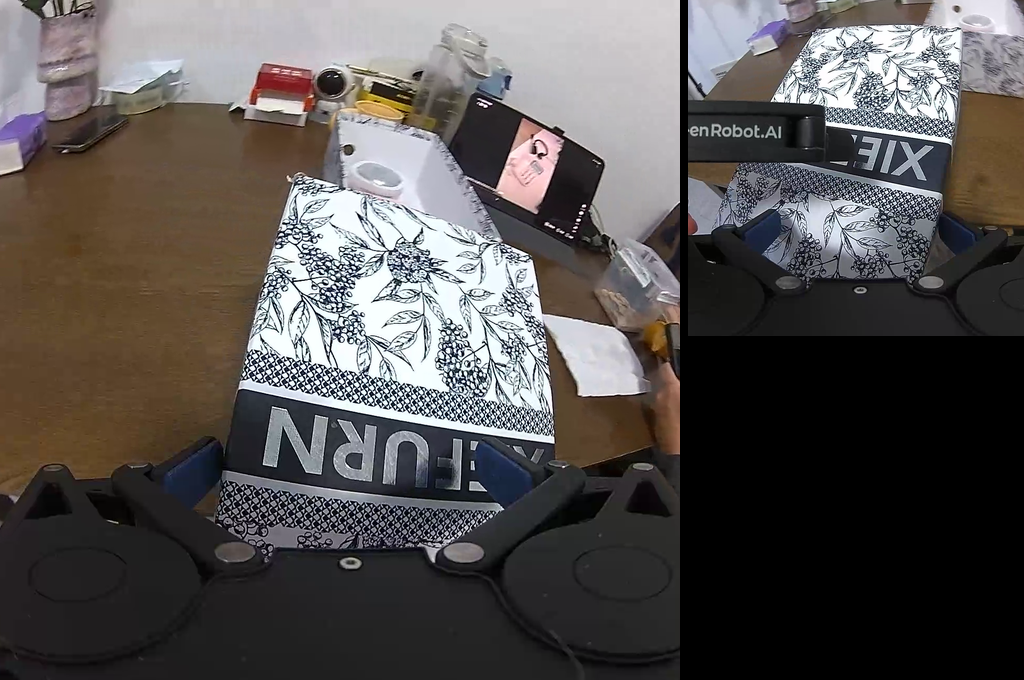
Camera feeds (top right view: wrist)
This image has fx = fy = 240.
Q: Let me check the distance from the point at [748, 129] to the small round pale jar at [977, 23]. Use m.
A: 0.524
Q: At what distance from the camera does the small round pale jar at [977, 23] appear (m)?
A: 0.398
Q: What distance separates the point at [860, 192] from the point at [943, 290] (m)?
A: 0.084
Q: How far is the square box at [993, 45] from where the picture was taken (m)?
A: 0.245
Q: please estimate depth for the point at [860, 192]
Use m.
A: 0.134
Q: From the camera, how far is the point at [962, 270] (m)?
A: 0.061
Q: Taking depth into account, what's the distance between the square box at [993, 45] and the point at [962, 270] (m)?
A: 0.297
